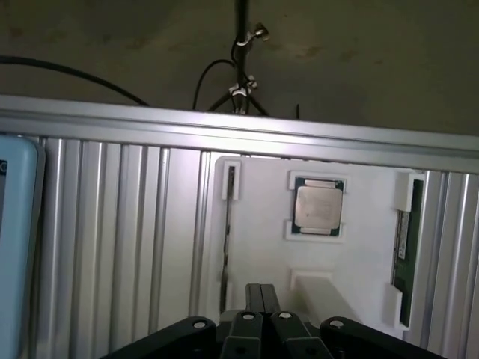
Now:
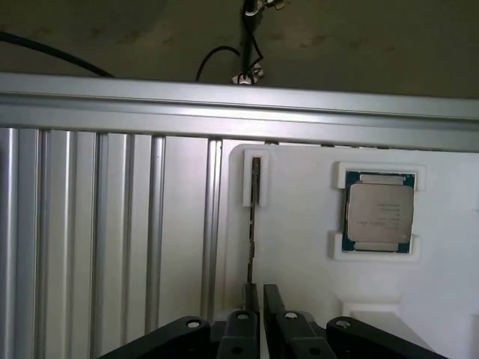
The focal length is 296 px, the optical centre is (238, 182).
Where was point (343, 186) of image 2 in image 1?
[293, 188]
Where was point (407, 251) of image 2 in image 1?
[337, 235]
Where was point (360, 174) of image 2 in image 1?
[305, 180]
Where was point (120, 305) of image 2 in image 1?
[134, 268]
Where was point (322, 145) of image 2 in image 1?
[281, 158]
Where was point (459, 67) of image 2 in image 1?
[443, 81]
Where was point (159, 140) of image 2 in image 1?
[165, 150]
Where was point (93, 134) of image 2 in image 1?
[118, 145]
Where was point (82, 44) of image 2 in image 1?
[93, 48]
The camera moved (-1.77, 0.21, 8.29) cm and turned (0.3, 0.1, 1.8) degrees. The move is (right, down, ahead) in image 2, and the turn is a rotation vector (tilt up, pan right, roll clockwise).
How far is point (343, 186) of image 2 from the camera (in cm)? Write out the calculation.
Match in image 1: (293, 188)
Lens distortion: small
Without the rotation = (293, 188) rotated by (-0.3, -0.1, -1.8) degrees = (293, 188)
Disparity in x = 293 - 343 = -50 px
Pixels from centre = 293 - 238 = 55 px
Depth = (focal length * move right - pixels from centre * move ahead) / disparity = (296 * (-1.77) - 55 * 8.29) / (-50) = (-523.92 - 455.95) / (-50) = -979.87 / (-50) = 19.6 cm
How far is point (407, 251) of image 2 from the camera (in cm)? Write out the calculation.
Match in image 1: (337, 235)
Lens distortion: small
Without the rotation = (337, 235) rotated by (-0.3, -0.1, -1.8) degrees = (338, 233)
Disparity in x = 338 - 407 = -69 px
Pixels from centre = 338 - 238 = 100 px
Depth = (focal length * move right - pixels from centre * move ahead) / disparity = (296 * (-1.77) - 100 * 8.29) / (-69) = (-523.92 - 829) / (-69) = -1352.92 / (-69) = 19.6 cm
